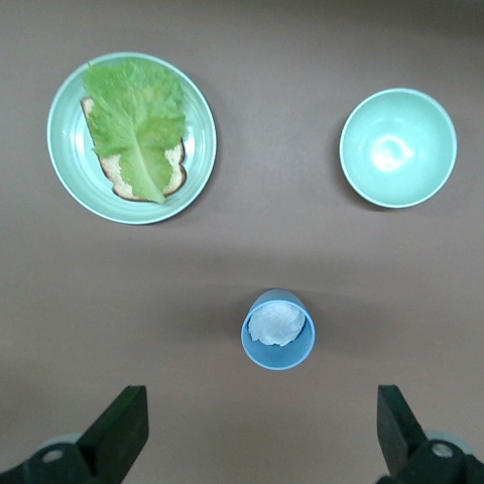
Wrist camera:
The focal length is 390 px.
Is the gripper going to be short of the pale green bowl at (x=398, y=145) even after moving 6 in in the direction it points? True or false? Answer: true
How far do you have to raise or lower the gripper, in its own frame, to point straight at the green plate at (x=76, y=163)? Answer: It's 13.6 cm up.
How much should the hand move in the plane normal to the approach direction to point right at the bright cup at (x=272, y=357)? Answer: Shift 0.9 cm left and 9.3 cm down.
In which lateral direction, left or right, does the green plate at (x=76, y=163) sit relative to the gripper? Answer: Left, I think.
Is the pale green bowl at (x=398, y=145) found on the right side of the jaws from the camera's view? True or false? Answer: true
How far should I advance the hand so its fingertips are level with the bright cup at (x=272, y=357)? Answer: About 28.5 cm along the axis.
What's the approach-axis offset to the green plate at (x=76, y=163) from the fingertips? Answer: About 32.4 cm along the axis.
